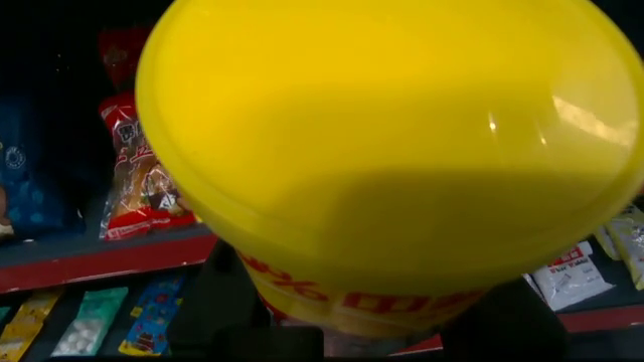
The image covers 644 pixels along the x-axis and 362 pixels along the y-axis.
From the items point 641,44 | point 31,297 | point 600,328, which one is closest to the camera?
point 641,44

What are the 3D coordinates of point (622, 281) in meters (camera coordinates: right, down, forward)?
(0.621, 0.196, 0.668)

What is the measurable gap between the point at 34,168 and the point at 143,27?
0.280 metres

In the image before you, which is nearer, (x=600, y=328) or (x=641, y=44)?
(x=641, y=44)

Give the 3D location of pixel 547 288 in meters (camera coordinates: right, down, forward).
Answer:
(0.465, 0.210, 0.665)

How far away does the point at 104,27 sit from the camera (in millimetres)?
538

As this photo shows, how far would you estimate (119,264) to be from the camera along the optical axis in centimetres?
45.5

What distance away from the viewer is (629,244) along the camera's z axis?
70.1cm

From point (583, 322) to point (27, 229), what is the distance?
1001mm

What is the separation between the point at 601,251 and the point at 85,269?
0.992 metres

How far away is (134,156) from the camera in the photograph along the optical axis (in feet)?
1.541

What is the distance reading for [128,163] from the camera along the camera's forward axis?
469 millimetres

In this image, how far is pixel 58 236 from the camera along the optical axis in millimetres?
499

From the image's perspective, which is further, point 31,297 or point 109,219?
point 31,297

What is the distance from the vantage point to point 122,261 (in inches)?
17.82

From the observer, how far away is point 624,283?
66.6cm

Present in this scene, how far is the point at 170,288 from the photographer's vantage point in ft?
2.699

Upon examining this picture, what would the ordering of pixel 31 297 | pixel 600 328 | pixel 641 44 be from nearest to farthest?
pixel 641 44
pixel 600 328
pixel 31 297

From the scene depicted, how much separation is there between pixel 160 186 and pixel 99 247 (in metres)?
0.134

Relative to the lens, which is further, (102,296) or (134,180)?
(102,296)

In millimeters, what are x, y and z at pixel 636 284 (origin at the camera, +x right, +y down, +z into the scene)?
(638, 199, 656)

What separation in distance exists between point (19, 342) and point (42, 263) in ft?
1.864

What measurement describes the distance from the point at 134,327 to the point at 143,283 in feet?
0.449
